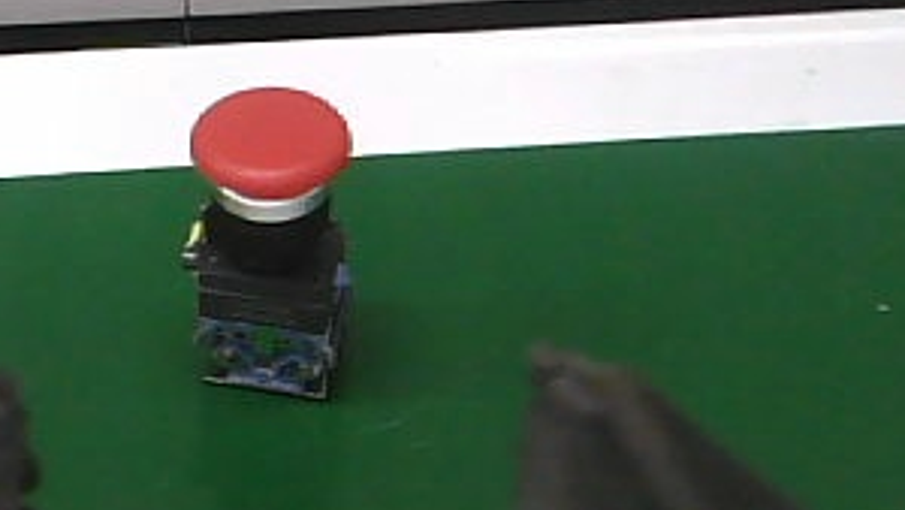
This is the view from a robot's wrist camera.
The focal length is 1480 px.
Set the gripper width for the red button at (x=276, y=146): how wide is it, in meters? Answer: That'd be about 0.036 m.
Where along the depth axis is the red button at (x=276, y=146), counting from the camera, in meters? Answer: 0.340 m.
